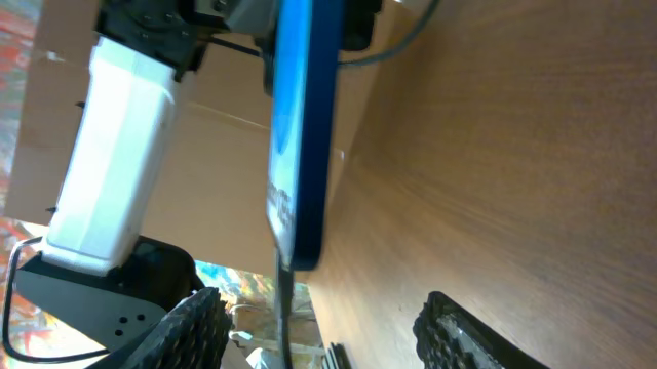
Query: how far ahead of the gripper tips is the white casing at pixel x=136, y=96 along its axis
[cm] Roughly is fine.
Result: 16 cm.
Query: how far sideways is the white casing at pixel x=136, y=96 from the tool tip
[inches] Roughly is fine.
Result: 5 in to the left.
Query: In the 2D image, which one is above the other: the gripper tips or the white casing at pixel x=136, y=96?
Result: The white casing at pixel x=136, y=96.
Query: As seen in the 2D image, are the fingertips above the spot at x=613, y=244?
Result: No.
